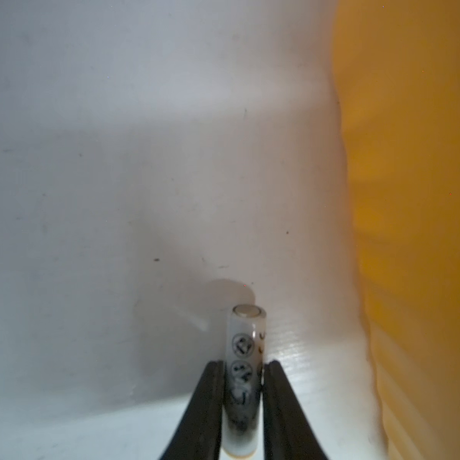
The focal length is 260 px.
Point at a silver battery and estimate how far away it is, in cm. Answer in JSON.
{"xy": [243, 330], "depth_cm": 8.5}
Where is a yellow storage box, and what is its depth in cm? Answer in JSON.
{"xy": [438, 239], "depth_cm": 4.9}
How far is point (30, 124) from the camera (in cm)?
8.0
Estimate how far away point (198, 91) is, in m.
0.09
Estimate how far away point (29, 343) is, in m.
0.09
